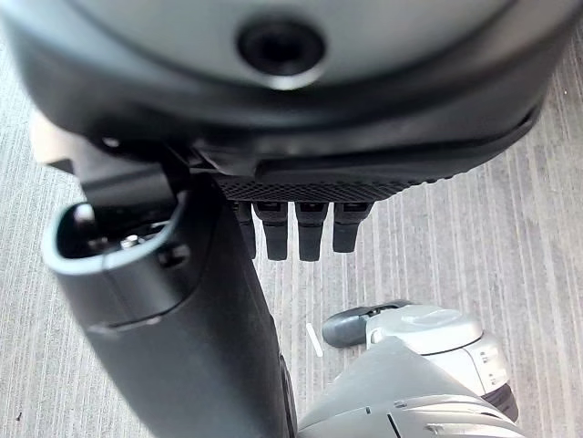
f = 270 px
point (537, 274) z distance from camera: 20.7 inches
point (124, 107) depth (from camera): 1.8 inches
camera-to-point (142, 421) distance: 2.7 inches
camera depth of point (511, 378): 20.0 inches
